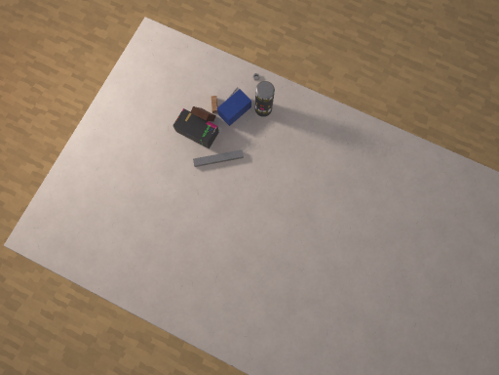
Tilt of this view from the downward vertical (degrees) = 13
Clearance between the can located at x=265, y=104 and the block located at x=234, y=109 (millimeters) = 11
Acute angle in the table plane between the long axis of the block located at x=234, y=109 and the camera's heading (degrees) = 47
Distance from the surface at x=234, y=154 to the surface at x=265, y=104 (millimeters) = 174
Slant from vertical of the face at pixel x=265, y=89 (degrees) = 90
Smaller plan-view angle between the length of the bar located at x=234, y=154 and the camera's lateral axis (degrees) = 11
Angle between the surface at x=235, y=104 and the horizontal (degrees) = 1
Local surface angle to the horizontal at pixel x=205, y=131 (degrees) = 0
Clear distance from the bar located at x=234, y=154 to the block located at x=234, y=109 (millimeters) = 86
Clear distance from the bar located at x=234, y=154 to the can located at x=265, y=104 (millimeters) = 124
